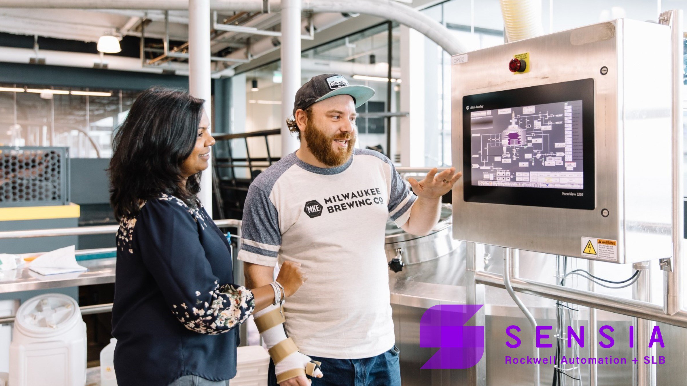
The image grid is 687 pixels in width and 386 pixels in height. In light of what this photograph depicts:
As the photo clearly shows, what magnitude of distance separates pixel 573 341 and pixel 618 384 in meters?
0.51

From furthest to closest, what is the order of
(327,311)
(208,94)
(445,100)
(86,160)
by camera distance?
(86,160)
(445,100)
(208,94)
(327,311)

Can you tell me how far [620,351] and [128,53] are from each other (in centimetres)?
962

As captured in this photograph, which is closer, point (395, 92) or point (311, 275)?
point (311, 275)

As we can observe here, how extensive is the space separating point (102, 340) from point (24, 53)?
517cm

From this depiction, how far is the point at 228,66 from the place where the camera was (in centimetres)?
920

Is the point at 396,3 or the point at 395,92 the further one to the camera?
the point at 395,92

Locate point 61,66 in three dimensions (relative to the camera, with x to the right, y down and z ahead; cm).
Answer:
(-491, -220, 935)

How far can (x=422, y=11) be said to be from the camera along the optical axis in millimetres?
6869

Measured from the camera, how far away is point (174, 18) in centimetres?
709

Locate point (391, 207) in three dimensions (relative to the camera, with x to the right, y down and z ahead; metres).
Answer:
(0.16, 0.05, 1.77)

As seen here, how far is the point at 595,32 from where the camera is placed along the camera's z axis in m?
1.38

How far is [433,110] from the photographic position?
7021 millimetres

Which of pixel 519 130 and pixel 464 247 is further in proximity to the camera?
pixel 464 247

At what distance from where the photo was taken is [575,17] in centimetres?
550

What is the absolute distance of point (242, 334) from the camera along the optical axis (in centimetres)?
313

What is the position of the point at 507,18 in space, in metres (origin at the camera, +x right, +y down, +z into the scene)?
(0.54, -0.58, 1.78)

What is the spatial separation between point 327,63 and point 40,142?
566cm

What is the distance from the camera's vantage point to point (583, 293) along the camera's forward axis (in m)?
1.60

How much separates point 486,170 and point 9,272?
2.36 m

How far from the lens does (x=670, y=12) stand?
55.5 inches

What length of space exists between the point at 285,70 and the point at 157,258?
106 inches

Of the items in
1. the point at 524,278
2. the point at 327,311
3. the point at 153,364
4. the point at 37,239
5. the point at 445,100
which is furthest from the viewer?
the point at 445,100
